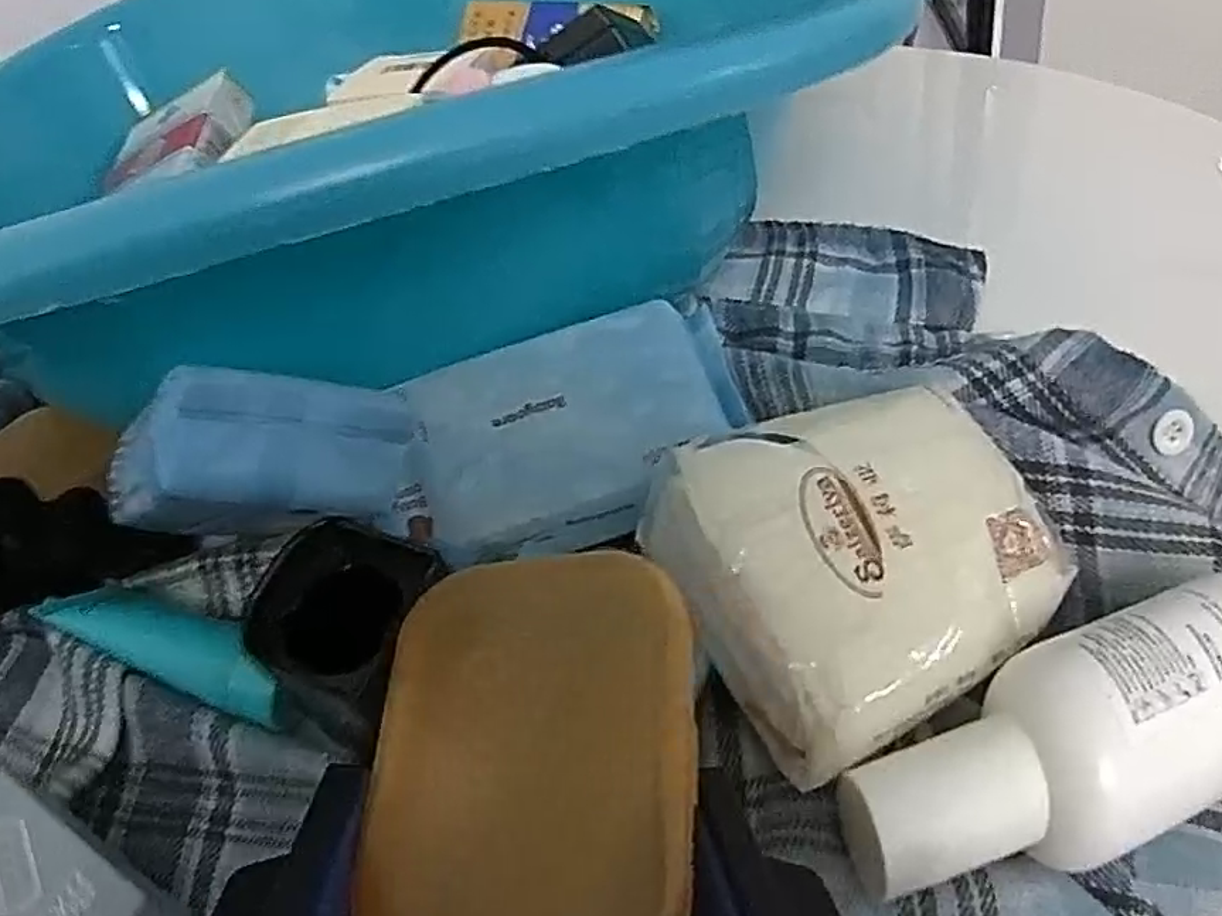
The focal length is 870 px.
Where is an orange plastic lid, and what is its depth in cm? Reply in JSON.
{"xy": [537, 746], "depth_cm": 10.7}
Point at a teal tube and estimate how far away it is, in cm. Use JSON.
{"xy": [200, 657], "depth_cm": 17.3}
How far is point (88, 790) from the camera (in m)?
0.172
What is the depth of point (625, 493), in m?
0.163
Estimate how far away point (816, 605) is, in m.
0.128
